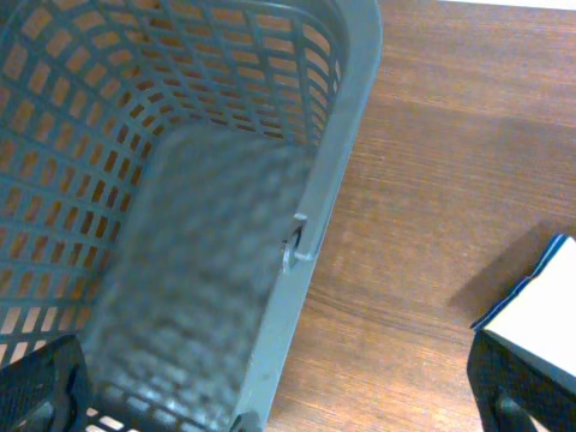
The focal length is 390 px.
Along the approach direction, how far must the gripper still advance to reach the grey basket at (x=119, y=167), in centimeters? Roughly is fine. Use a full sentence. The gripper's remaining advance to be level with the grey basket at (x=119, y=167) is 37 centimeters.
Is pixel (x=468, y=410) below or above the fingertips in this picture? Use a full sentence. Pixel (x=468, y=410) appears below the fingertips in the picture.
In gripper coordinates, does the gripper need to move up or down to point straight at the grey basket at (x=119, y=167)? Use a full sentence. To aim directly at the grey basket at (x=119, y=167), the end effector must shift, in its own frame, down.
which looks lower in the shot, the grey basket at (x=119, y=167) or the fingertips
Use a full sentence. In the shot, the fingertips appear lower than the grey basket at (x=119, y=167).
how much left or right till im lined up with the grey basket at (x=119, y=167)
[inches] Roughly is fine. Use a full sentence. Laterally, the grey basket at (x=119, y=167) lies away from the gripper tips by 7 inches to the left.
